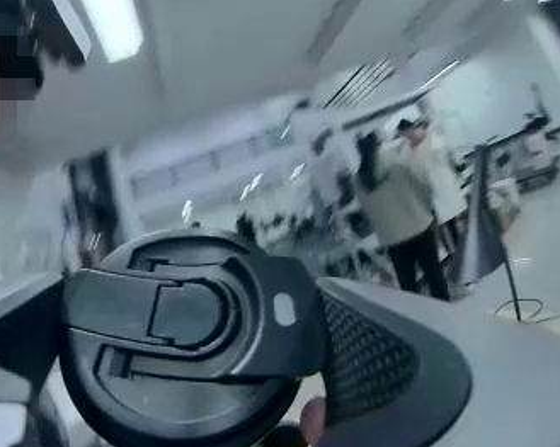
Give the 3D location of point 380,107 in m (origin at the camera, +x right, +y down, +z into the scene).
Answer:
(1.132, -1.156, 2.643)

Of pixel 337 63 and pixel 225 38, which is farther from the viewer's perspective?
pixel 337 63

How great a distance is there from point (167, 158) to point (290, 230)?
309.5 centimetres

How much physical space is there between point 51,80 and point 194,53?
4.270 ft

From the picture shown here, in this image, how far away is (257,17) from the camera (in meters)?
1.81

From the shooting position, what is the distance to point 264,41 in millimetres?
2211

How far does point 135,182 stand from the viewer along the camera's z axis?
4.69 m

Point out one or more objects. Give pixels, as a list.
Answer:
- lid [186, 339]

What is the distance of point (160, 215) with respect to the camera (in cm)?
497.3

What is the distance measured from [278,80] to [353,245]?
6.754 feet

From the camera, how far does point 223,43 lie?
1.95m

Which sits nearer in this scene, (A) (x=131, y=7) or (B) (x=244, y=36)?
(A) (x=131, y=7)

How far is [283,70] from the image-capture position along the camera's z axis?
2.78 metres

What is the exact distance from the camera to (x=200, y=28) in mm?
1601

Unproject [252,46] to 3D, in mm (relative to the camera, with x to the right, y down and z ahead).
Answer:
(-171, -1753, 2203)

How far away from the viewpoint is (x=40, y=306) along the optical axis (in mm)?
57

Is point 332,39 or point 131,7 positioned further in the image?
point 332,39

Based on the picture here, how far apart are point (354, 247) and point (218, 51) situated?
8.234 ft
